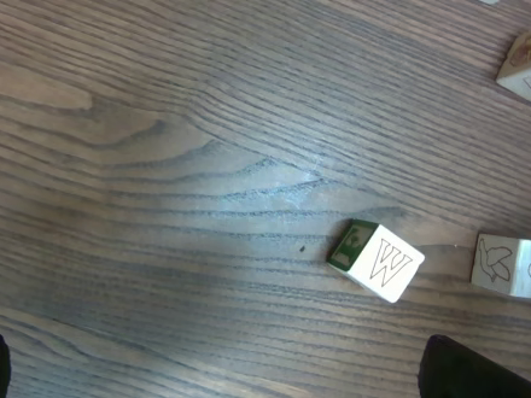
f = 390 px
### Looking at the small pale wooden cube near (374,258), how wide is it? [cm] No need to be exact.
4 cm

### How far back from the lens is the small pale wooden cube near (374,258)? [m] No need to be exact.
0.20 m

